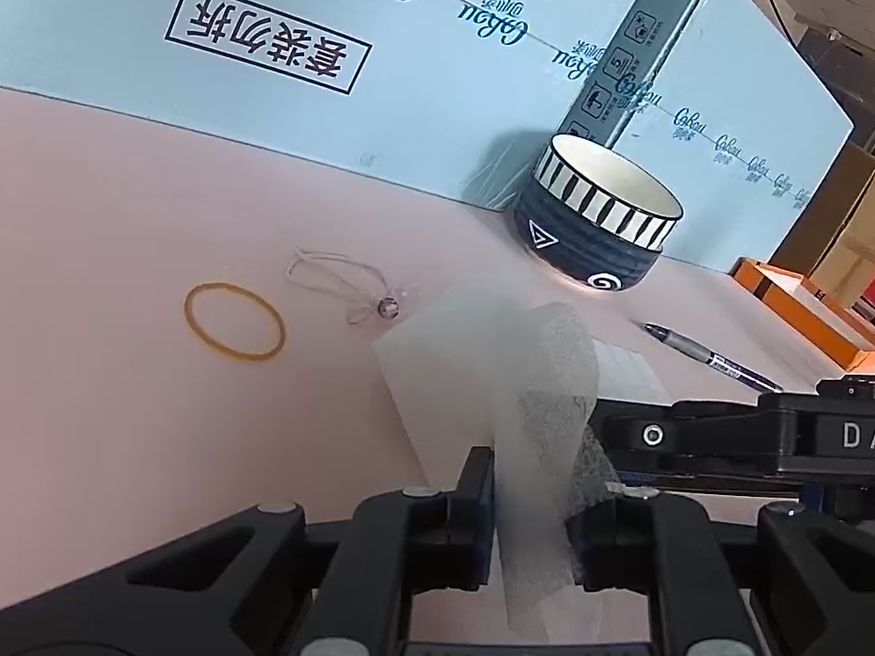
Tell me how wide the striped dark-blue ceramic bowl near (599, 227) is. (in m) Approximately 0.108 m
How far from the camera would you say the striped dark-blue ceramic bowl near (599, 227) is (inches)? Approximately 17.4 in
